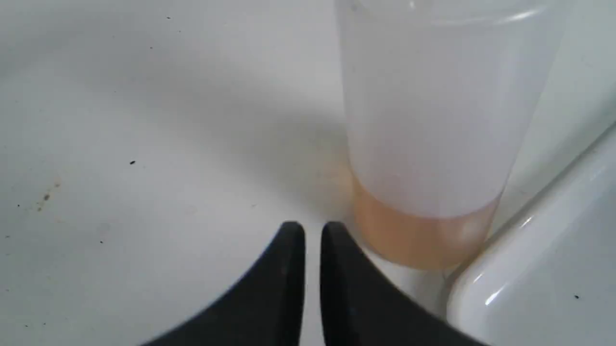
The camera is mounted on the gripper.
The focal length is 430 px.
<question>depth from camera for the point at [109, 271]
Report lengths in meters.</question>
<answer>0.235 meters</answer>
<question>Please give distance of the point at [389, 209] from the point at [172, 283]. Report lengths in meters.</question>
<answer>0.122 meters</answer>
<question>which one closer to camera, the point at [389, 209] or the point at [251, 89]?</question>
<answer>the point at [389, 209]</answer>
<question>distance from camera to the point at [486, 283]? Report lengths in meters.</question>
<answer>0.209 meters</answer>
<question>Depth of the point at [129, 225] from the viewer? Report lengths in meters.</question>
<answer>0.252 meters</answer>
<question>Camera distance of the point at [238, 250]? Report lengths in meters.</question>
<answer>0.236 meters</answer>
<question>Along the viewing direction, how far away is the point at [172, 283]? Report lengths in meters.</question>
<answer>0.228 meters</answer>
